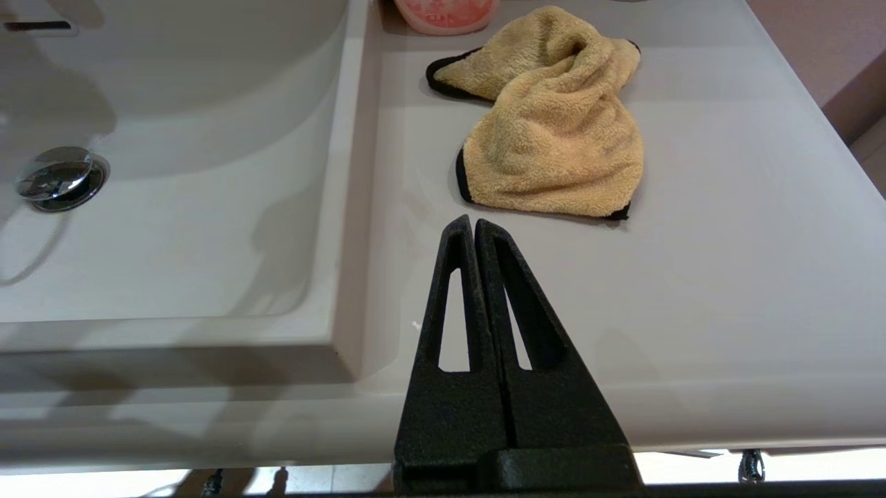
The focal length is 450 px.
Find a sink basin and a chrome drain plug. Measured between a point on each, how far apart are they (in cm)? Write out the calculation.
Sink basin: at (173, 236), depth ~ 35.9 cm
Chrome drain plug: at (55, 173), depth ~ 41.2 cm
Offset across the image ~ 15.6 cm
Depth offset = 41.2 - 35.9 = 5.3 cm
Distance = sqrt(offset across the image**2 + depth offset**2) = sqrt(15.6**2 + 5.3**2) = 16.5 cm
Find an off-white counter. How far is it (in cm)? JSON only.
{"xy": [691, 290], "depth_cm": 28.1}
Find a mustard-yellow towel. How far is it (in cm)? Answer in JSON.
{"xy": [554, 131], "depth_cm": 30.6}
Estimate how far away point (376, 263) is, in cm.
29.5
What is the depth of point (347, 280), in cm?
24.4
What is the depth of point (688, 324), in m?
0.27
